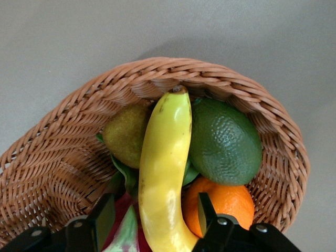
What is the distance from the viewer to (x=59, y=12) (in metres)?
0.200

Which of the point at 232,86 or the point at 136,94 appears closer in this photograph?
the point at 232,86

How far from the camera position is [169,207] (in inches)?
6.37

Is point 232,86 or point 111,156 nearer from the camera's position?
point 232,86

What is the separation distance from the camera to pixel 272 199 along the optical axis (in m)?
0.198

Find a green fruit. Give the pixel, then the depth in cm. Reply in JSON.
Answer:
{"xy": [225, 142], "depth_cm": 15.9}

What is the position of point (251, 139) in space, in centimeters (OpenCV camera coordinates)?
(6.6, 1.0, 16.2)

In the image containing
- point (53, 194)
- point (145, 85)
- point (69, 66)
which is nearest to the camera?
point (145, 85)

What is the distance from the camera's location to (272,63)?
20.5cm

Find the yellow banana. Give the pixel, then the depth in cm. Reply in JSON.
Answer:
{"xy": [164, 163], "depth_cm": 15.2}

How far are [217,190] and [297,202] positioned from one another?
0.236ft

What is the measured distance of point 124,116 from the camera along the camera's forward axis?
181 mm

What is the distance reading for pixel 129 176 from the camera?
19.3 cm

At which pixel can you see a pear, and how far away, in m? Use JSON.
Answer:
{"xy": [125, 135], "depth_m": 0.178}

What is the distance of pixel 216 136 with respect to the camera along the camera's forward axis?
0.523ft

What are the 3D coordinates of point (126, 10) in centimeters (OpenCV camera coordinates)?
(-4.2, -11.3, 19.6)

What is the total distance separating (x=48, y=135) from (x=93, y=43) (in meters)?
0.103

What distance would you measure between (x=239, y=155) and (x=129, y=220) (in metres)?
0.106

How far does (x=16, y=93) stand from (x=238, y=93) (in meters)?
0.242

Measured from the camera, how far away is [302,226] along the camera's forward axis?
0.279 meters
